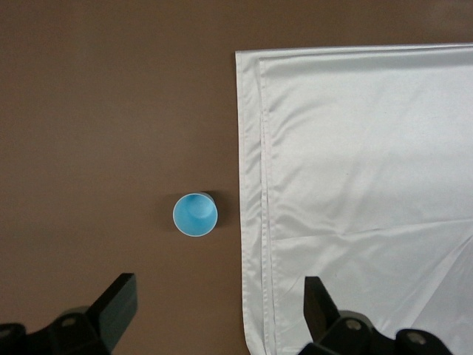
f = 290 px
Input: What gripper opening do I need for the blue cup at pixel (x=194, y=214)?
a) 2.0 cm b) 8.4 cm c) 1.0 cm d) 4.1 cm
Output: b
Input: Please estimate how far the blue cup at pixel (x=194, y=214) lies from the cloth at pixel (x=355, y=134).
a) 7.5 cm b) 21.1 cm c) 12.6 cm d) 35.5 cm
Output: d
